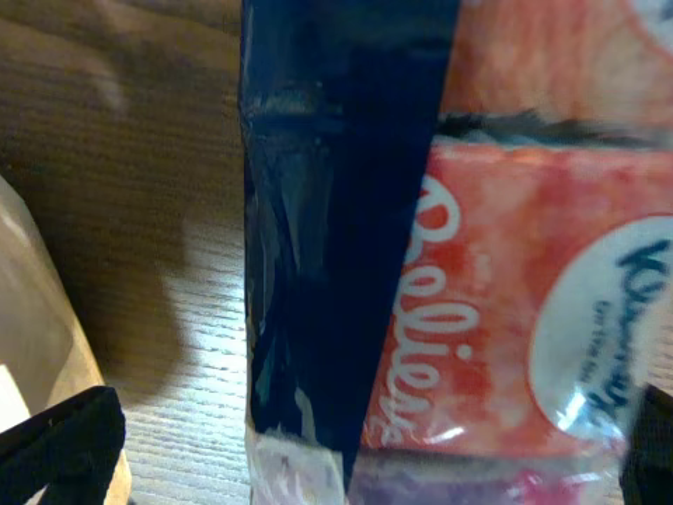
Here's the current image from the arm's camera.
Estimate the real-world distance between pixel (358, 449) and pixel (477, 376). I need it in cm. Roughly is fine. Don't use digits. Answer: two centimetres
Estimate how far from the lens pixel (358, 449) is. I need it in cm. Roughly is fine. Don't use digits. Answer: seven centimetres
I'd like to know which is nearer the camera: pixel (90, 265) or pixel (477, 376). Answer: pixel (477, 376)
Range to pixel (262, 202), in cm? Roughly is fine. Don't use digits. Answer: six centimetres
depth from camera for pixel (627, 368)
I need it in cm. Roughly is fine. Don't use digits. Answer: seven centimetres
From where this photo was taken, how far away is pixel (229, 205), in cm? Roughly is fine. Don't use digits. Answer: thirteen centimetres
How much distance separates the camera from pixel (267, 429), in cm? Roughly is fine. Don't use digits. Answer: seven centimetres
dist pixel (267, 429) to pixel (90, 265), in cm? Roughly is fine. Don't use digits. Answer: nine centimetres
